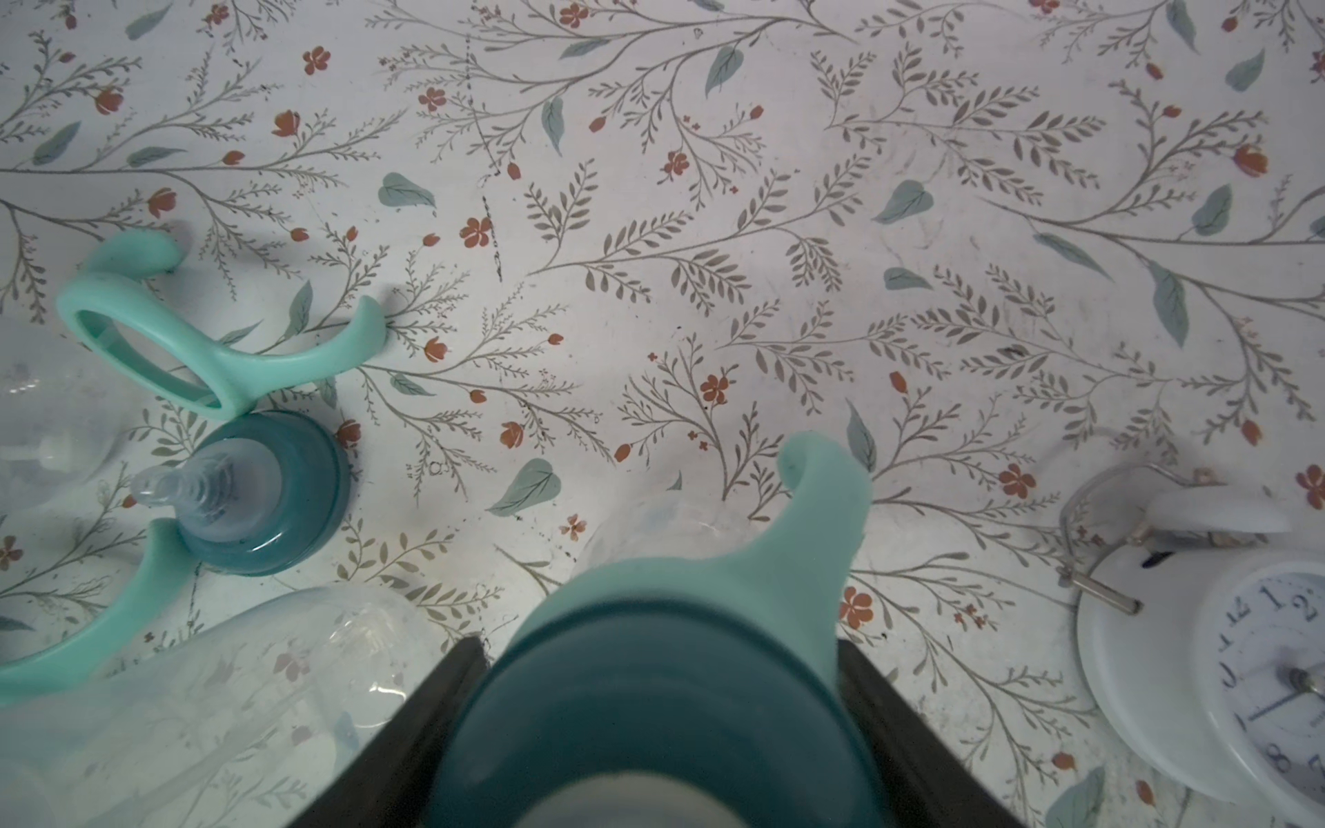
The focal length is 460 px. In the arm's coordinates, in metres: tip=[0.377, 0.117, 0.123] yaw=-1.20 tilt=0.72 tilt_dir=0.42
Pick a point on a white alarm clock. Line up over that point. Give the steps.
White alarm clock: pixel (1198, 625)
Where the gripper would land: (669, 598)
Error right in the picture ≈ 0.179 m
Error up in the picture ≈ -0.001 m
Picture right, in the arm's axes = (cos(yaw), sin(yaw)) = (cos(-1.20), sin(-1.20)) = (0.362, -0.932)
Picture up, in the arm's axes = (-sin(yaw), cos(yaw)) = (0.932, 0.362)
Move = error right * picture right + error up * picture up = 0.179 * (0.362, -0.932) + (-0.001) * (0.932, 0.362) = (0.064, -0.167) m
Target = tip + move = (0.377, 0.117) + (0.064, -0.167) = (0.441, -0.050) m
Distance to move = sqrt(0.064^2 + (-0.167)^2) = 0.179 m
Lined up already (within 0.02 m)? 0.179 >= 0.02, so no
